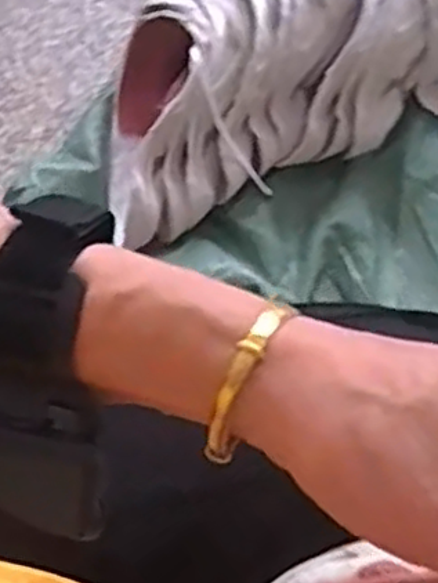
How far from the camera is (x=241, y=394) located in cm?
23.2

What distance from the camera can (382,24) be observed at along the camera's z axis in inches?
33.65

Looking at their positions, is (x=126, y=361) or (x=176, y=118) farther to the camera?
(x=176, y=118)

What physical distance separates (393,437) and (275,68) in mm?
672

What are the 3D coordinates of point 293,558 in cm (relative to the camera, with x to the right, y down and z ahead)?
(3.1, 11.2, 36.3)

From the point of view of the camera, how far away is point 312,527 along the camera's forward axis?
36.1cm

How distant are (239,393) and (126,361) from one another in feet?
0.110

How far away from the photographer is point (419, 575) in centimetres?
32.9

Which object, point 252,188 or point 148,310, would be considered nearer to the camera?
point 148,310

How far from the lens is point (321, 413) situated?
228mm

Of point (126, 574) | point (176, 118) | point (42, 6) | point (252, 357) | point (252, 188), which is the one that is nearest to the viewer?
point (252, 357)

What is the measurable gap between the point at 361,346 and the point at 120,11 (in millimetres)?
878

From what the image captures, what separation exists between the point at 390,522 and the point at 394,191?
2.431 ft

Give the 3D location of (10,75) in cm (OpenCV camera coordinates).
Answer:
(-23.8, -24.6, 98.8)

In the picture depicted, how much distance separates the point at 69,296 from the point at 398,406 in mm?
93

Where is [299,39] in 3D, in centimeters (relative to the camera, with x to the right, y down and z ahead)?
(7.5, -23.9, 84.5)

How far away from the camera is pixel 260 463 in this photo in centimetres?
36.5

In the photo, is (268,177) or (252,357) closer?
(252,357)

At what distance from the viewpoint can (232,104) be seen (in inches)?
33.33

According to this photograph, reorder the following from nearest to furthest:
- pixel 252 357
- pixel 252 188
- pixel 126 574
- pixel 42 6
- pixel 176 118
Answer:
pixel 252 357 < pixel 126 574 < pixel 176 118 < pixel 252 188 < pixel 42 6

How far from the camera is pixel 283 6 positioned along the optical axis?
0.840 m

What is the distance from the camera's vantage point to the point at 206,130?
844mm

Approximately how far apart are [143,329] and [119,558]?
6.16 inches
